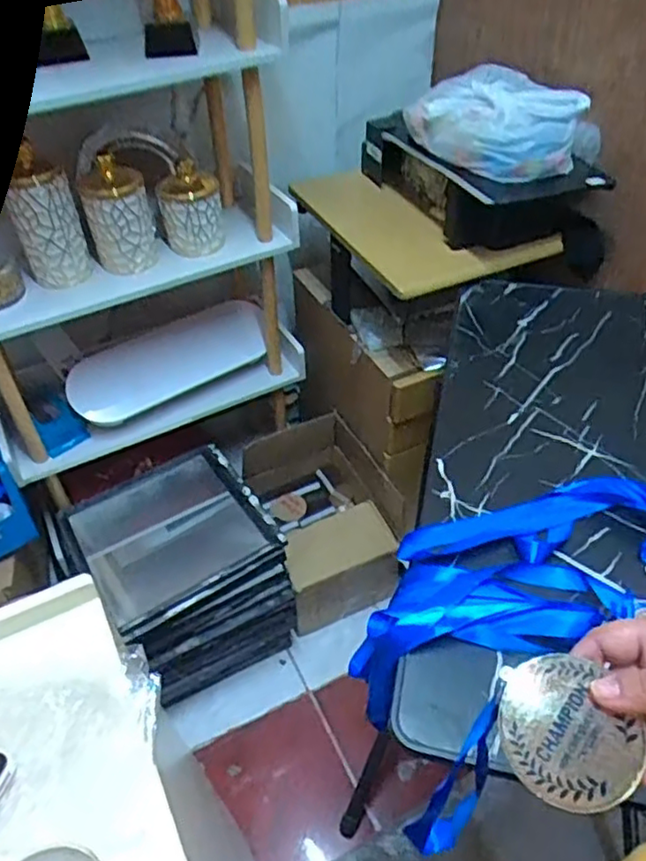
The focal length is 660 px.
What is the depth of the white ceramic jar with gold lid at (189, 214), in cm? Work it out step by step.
Endpoints: (183, 159), (198, 257)
True size ≈ 18.1 cm
Size in the image = sqrt((198 - 183)^2 + (257 - 159)^2) = 99 px
Depth = focal length * true size / size in the image = 660 * 18.1 / 99 = 120.7 cm
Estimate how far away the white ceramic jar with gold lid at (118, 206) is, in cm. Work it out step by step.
Endpoints: (100, 153), (134, 274)
True size ≈ 22.0 cm
Size in the image = sqrt((134 - 100)^2 + (274 - 153)^2) = 126 px
Depth = focal length * true size / size in the image = 660 * 22.0 / 126 = 115.2 cm
